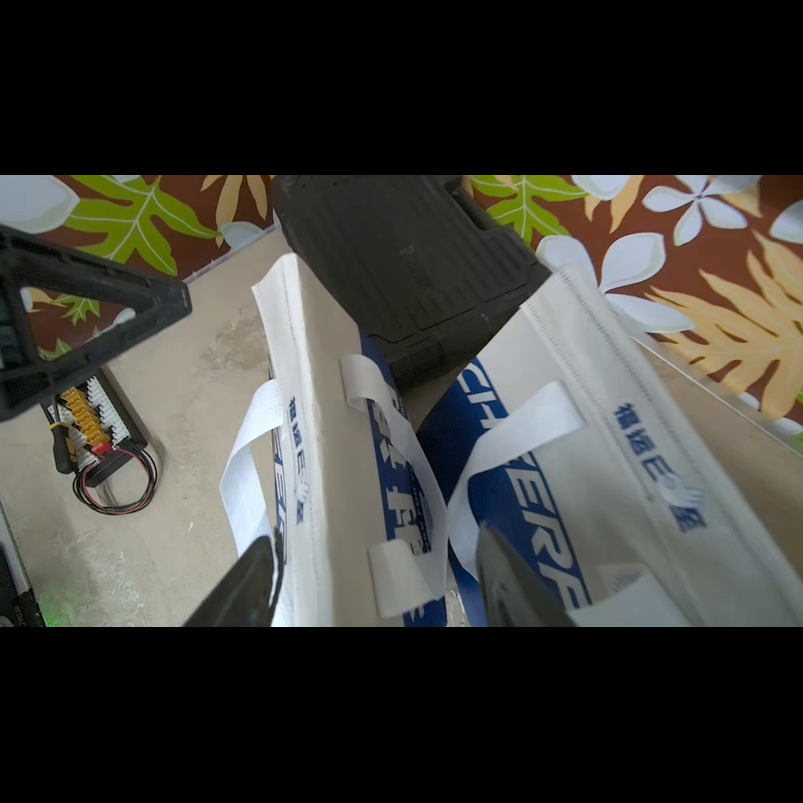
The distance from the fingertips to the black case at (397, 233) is 412 mm.
